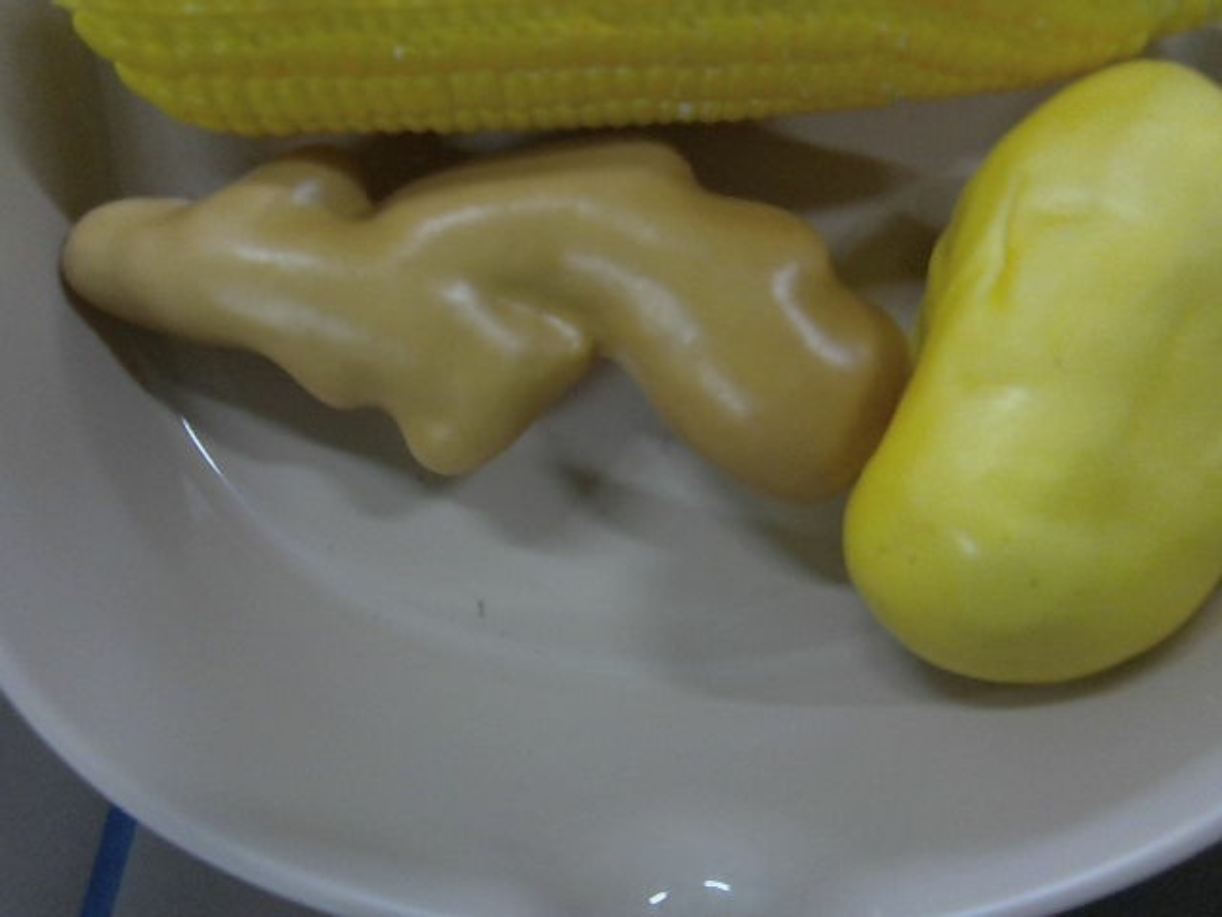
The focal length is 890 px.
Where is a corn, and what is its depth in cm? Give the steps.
Position in the image: (226, 65)
Edge pixels: (117, 67), (1095, 67)
Span in pixels = 1095 - 117 = 978 px
Actual span ≈ 14.1 cm
Depth = focal length * actual span / span in pixels = 890 * 14.1 / 978 = 12.8 cm
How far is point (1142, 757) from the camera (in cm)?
11.4
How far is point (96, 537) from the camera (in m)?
0.14
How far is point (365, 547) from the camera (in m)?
0.16
